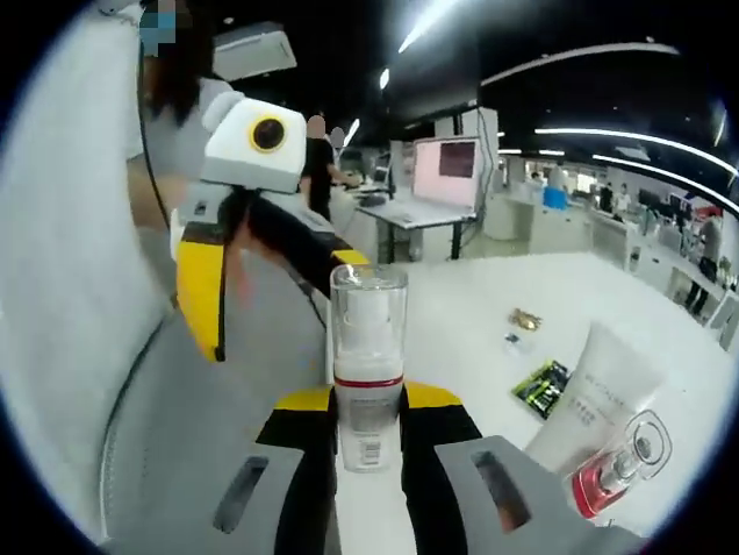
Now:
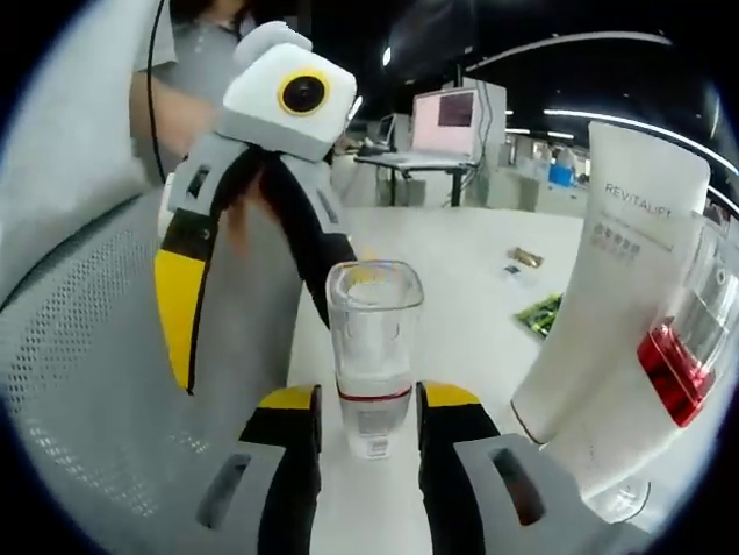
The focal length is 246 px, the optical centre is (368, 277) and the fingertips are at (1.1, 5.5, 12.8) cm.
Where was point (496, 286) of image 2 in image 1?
[497, 357]
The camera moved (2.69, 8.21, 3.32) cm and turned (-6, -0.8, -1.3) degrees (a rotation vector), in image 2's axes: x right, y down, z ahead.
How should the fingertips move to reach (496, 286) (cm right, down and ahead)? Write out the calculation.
Match in image 1: (497, 357)
Lens distortion: too large to triangulate
Estimated depth ≈ 29.7 cm
Right of the camera ≈ 17.1 cm
Down from the camera ≈ 1.2 cm
From the fingertips = (right, down, depth) - fingertips = (17.1, 1.2, 29.7) - (1.1, 5.5, 12.8) = (16.0, -4.3, 16.9) cm
Is that point where the fingertips would close? no
